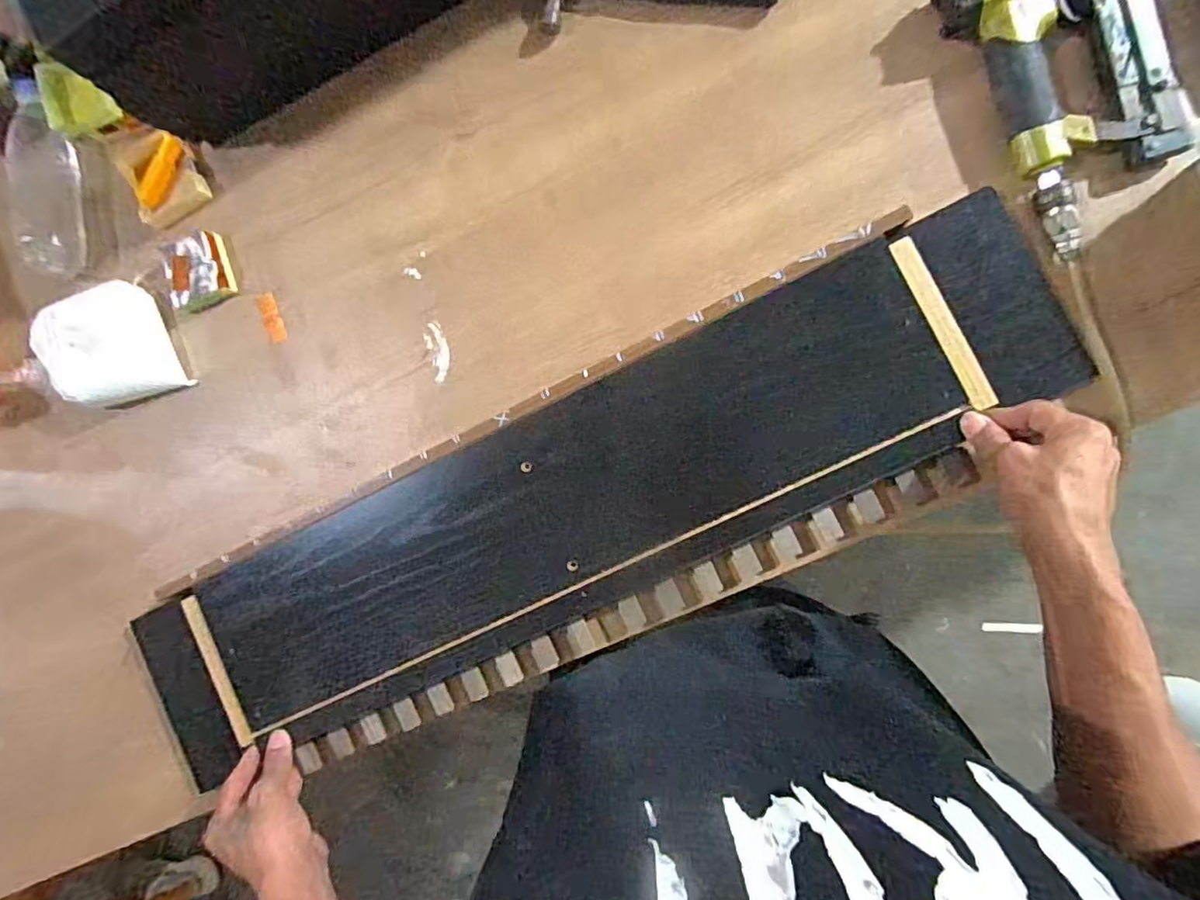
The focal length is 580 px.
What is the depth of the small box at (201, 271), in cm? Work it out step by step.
Edges: (187, 234), (209, 308)
True span ≈ 7.7 cm
Span in the image = √((209 - 187)² + (308 - 234)²) = 77 px
Distance = focal length · true span / span in the image = 580 · 7.7 / 77 = 58.0 cm
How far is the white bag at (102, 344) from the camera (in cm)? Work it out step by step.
Edges: (46, 384), (168, 325)
True span ≈ 13.5 cm
Span in the image = √((168 - 46)² + (384 - 325)²) = 136 px
Distance = focal length · true span / span in the image = 580 · 13.5 / 136 = 57.6 cm
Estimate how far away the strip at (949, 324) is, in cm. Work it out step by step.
Edges: (898, 239), (988, 408)
True span ≈ 15.3 cm
Span in the image = √((988 - 898)² + (408 - 239)²) = 191 px
Distance = focal length · true span / span in the image = 580 · 15.3 / 191 = 46.5 cm
